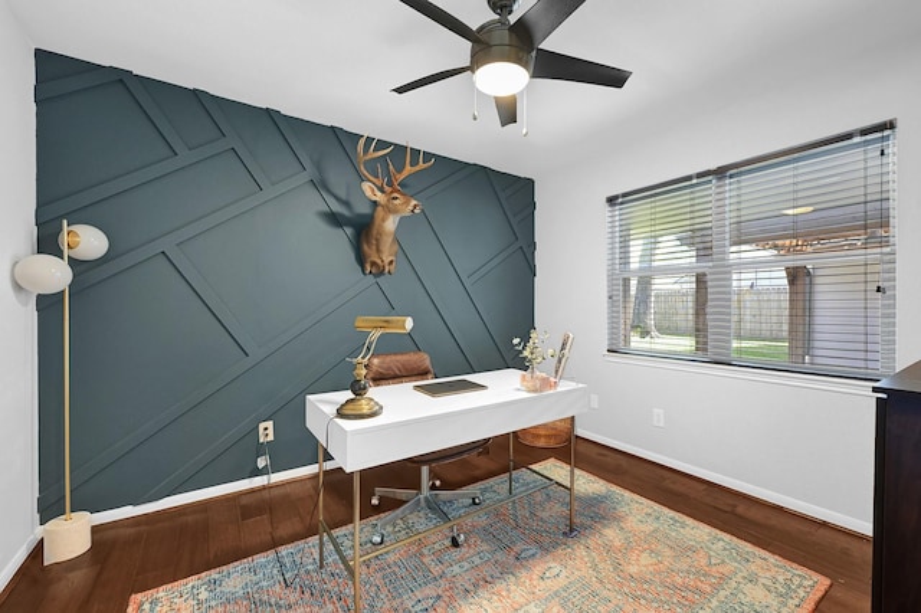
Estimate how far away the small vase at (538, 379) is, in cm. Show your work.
Endpoints: (519, 380), (557, 382)
Actual span ≈ 20.1 cm
Apparent span = sqrt((557 - 519)^2 + (382 - 380)^2) = 38 px
Focal length ≈ 400 px
Distance from the camera = focal length * actual span / apparent span = 400 * 20.1 / 38 = 211.6 cm
